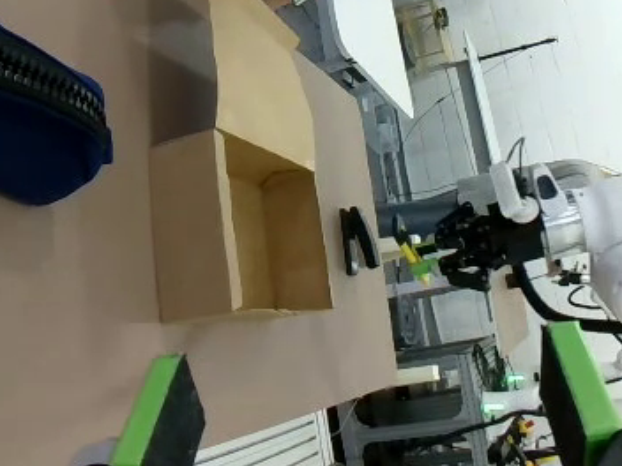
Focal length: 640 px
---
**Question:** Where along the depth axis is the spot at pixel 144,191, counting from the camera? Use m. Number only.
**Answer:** 0.634

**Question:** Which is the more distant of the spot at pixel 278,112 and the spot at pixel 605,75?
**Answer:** spot at pixel 605,75

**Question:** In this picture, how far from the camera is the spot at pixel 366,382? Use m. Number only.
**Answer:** 1.090

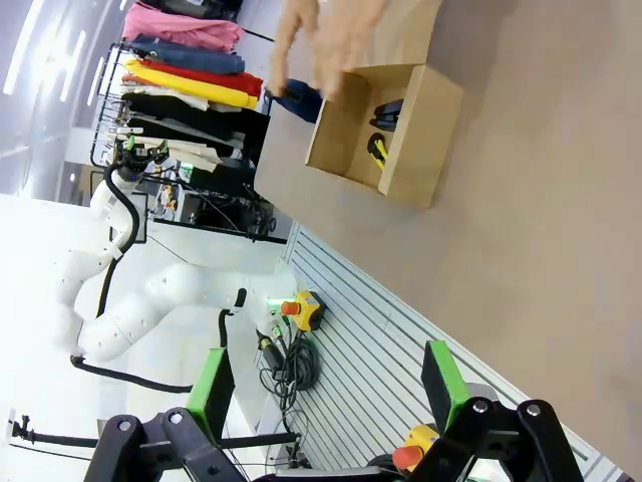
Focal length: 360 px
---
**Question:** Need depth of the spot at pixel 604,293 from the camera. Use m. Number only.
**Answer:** 0.276

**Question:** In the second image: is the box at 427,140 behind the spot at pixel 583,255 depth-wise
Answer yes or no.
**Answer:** Yes.

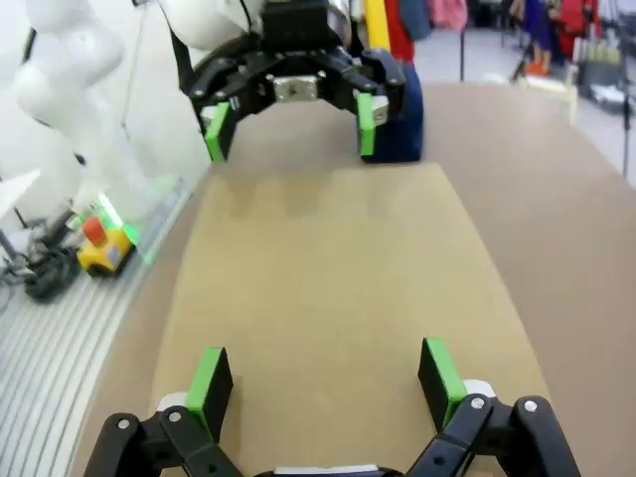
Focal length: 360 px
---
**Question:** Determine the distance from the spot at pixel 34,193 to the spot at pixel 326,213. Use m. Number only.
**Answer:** 2.463

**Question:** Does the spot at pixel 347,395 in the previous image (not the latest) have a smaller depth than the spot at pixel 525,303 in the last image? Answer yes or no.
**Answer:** No.

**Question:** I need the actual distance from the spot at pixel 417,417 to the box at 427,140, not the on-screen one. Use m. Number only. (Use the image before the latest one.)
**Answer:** 0.484

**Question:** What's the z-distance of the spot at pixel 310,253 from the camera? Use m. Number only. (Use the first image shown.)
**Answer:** 0.825

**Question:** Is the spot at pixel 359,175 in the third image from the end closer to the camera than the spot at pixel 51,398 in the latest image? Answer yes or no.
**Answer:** No.

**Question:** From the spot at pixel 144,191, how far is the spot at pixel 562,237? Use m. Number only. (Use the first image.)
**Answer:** 0.508

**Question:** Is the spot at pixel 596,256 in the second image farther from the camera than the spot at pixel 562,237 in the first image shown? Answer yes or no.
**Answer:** No.

